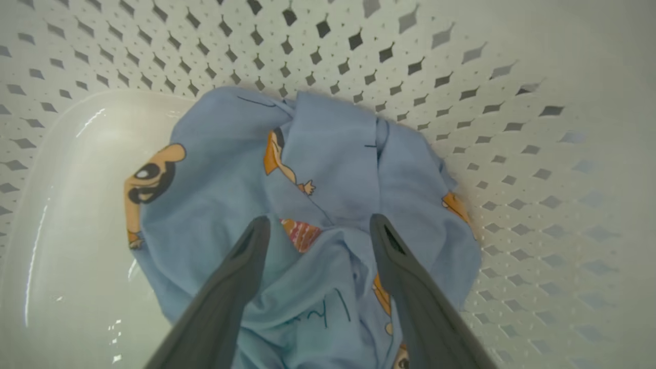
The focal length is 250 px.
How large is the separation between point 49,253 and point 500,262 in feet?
0.82

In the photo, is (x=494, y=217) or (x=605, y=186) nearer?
(x=605, y=186)

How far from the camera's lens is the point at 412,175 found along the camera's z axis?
0.378 feet

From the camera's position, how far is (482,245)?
0.12 m

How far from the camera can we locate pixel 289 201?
4.26 inches

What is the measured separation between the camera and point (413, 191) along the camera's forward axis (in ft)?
0.38

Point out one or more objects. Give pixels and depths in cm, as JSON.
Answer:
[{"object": "clothes", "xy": [318, 175], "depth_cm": 10.9}]

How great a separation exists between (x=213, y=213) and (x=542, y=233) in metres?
0.14

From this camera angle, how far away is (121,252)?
14.8cm

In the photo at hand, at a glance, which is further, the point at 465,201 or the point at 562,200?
the point at 465,201

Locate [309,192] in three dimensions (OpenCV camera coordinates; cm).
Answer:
(-0.8, 0.6, 11.0)

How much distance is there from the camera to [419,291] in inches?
2.68

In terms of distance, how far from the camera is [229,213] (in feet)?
0.37

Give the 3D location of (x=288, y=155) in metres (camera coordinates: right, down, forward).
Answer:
(-0.017, -0.010, 0.106)

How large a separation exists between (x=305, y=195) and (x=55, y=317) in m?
0.17

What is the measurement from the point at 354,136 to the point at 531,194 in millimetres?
73

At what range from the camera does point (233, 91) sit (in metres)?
0.11
